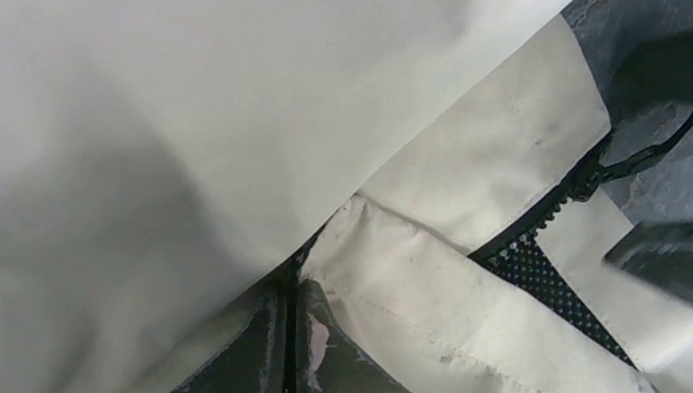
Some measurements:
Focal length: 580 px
**Q: distance between the spot at (374, 384) and the spot at (12, 361)? In millimeters, please.**
73

**Q: distance between the spot at (670, 344) and the spot at (307, 252)? In millimeters, please.**
121

**Q: distance between the spot at (605, 215) and the spot at (220, 305)? In millimeters, please.**
124

**Next: the spot at (605, 215) or the spot at (307, 252), which is closer to the camera?**
spot at (307, 252)

